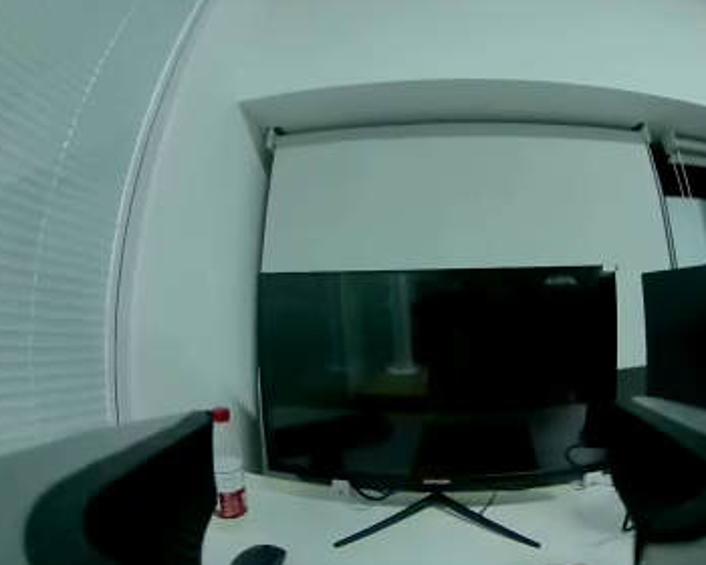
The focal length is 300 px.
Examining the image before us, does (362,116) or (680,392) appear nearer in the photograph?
(680,392)

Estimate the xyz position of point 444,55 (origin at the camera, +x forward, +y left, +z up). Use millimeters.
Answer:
(708, -236, 647)

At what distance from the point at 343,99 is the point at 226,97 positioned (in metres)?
0.338

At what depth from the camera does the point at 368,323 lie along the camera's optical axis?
0.485 m

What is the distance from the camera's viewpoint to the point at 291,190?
36.62 inches

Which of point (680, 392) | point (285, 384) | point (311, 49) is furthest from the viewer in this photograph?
point (311, 49)

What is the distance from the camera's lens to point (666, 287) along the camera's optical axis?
0.919ft

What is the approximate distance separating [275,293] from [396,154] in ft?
1.908

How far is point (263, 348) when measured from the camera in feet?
1.748

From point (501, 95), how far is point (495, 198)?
0.307m

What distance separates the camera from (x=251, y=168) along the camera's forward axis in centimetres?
93.1

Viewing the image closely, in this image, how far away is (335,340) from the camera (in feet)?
1.634

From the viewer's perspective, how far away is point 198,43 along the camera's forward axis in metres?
0.642

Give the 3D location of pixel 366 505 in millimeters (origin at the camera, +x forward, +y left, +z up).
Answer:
(545, -10, -448)

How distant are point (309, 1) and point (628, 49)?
3.685ft

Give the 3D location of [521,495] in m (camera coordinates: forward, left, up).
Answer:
(0.491, -0.321, -0.444)

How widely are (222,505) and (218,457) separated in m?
0.086

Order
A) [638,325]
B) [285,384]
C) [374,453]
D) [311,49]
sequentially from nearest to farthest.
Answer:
[374,453] → [285,384] → [638,325] → [311,49]

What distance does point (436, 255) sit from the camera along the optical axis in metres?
0.797

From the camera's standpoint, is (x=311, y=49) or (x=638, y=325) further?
(x=311, y=49)

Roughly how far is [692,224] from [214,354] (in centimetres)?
164.8

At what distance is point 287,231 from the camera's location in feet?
3.003
